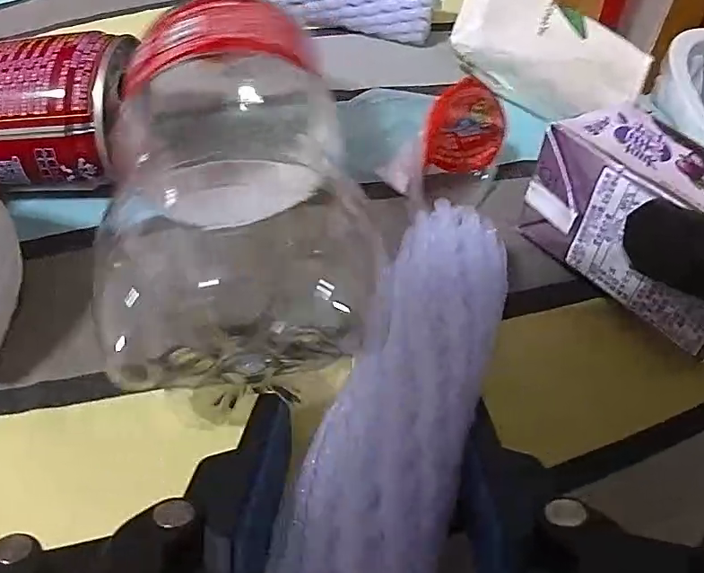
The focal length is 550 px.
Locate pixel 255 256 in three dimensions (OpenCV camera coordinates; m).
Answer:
(-0.017, -0.005, 0.095)

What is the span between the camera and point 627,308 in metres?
0.140

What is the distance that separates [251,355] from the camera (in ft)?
0.332

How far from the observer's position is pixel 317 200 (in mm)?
100

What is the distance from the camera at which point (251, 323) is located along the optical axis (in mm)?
97

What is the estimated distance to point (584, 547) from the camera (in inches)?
2.66

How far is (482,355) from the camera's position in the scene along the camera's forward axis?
11.3 cm

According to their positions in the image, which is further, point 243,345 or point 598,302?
point 598,302

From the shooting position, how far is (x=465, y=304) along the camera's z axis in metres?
0.117

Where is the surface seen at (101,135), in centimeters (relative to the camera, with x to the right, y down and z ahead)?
(-6.9, -4.1, 13.6)

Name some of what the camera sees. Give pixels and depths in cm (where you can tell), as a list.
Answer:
- red jelly cup (465, 121): 14.4 cm
- clear plastic bottle (228, 211)
- red can (4, 112): 12.9 cm
- lilac foam net sleeve (425, 319)

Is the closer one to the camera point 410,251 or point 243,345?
point 243,345

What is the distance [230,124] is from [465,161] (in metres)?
0.079

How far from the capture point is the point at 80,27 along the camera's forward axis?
22.7 centimetres

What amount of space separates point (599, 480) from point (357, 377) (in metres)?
0.068

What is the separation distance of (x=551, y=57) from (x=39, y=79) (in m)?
0.164

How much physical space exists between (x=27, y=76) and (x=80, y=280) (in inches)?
2.40

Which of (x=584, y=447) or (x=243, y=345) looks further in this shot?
(x=584, y=447)
